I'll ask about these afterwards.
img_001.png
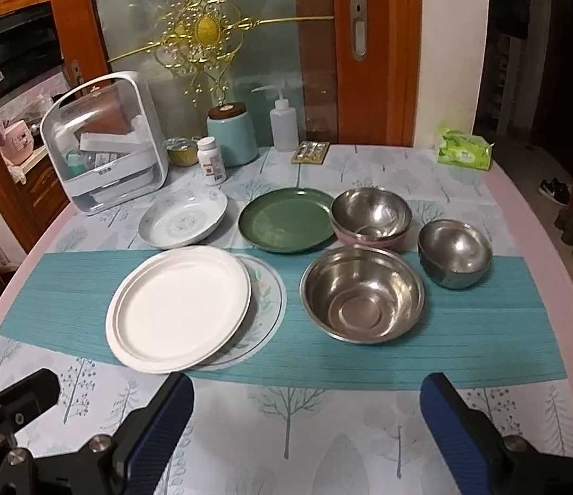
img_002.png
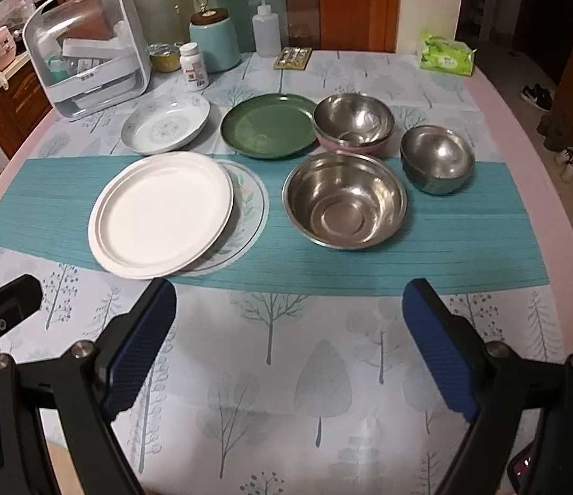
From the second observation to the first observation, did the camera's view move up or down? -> Up
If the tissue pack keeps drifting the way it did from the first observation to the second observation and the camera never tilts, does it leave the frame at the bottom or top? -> Top
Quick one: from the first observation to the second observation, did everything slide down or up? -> Up
